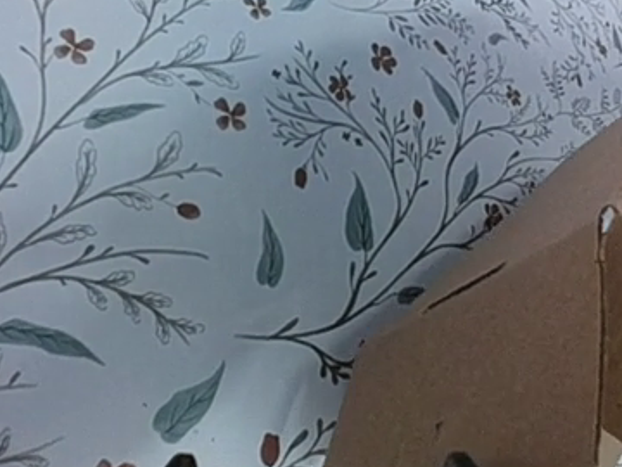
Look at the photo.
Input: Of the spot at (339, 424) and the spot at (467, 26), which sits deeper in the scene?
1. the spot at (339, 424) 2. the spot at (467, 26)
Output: 2. the spot at (467, 26)
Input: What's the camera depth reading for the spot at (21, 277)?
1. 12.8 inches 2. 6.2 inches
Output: 2. 6.2 inches
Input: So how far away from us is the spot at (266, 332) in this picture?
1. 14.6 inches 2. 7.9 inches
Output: 2. 7.9 inches
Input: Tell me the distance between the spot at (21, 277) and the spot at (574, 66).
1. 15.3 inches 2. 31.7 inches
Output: 1. 15.3 inches
